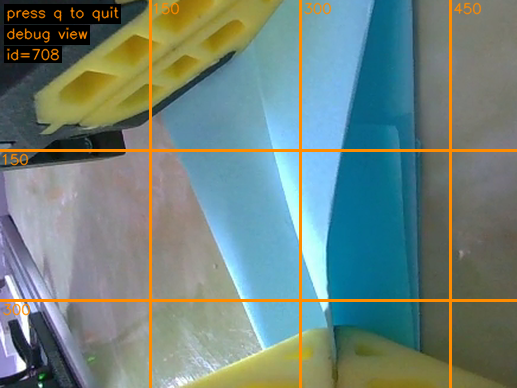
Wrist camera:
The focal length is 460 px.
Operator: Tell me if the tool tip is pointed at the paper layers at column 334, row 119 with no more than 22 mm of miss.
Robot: no
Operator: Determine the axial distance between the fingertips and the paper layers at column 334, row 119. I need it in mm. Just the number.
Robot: 15
